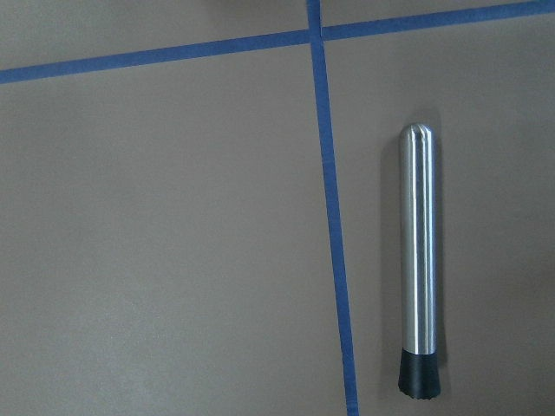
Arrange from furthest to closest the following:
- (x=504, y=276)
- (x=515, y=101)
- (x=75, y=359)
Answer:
(x=75, y=359)
(x=504, y=276)
(x=515, y=101)

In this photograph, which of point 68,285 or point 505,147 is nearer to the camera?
point 505,147

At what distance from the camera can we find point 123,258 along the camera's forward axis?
1.071 ft

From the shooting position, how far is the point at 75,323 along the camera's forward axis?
337 mm

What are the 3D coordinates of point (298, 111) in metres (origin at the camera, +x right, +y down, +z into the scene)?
(0.016, -0.075, 0.304)

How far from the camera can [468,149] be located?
30.5 centimetres

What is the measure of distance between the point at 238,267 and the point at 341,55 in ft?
0.594

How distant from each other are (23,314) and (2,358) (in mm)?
47

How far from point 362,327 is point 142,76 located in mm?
262

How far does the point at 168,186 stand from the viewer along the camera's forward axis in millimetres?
316

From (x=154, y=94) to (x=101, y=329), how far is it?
0.649 feet

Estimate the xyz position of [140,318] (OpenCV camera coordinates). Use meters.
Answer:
(-0.114, 0.090, 0.334)

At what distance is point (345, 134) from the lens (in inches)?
12.04

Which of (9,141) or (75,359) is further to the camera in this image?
(75,359)

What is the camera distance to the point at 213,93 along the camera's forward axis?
0.304 m

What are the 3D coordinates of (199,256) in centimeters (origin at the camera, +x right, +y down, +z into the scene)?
(-6.3, 3.7, 32.4)

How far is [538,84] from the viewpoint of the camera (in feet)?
0.971

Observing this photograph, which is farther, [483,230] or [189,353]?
[189,353]

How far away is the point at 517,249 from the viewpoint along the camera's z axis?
315 mm

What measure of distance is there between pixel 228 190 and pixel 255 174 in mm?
24

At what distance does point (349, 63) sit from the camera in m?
0.298

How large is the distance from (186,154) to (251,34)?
0.334 ft

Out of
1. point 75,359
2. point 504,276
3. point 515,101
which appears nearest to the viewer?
point 515,101
